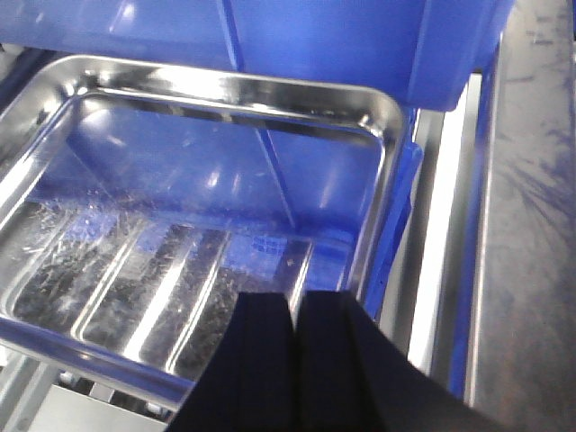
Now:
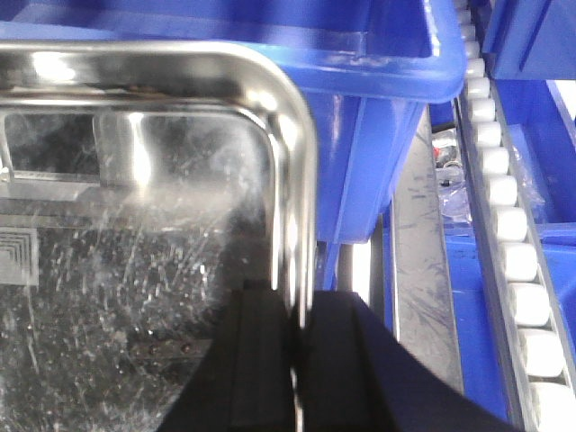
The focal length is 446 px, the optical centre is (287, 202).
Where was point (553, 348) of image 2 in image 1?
out of view
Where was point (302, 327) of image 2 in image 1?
on the gripper
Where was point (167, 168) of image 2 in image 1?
out of view
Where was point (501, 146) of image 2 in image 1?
out of view
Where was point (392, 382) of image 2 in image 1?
on the gripper
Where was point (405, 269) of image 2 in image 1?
[509, 134]
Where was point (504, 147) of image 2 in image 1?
out of view
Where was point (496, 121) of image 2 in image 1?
out of view
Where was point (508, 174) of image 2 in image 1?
out of view
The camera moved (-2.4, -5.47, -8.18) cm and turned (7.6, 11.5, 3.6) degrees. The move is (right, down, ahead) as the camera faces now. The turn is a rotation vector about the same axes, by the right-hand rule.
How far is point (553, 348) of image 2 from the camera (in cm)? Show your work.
In image 1: out of view, so can't triangulate
Depth by eye ≈ 28.8 cm
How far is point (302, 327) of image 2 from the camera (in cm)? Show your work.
In image 1: it moves with the camera, so can't triangulate
Depth by eye ≈ 10.0 cm
